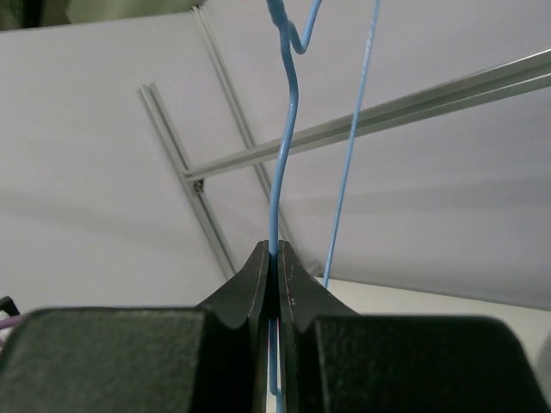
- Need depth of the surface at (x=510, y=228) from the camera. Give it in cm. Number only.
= 67.4
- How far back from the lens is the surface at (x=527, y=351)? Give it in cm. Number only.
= 59.3
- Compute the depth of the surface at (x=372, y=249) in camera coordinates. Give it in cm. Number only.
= 95.4
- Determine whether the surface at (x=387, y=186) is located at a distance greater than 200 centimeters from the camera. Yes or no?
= No.
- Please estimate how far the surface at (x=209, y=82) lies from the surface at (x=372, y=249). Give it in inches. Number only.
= 26.8
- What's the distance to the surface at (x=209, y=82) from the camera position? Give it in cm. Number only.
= 99.2
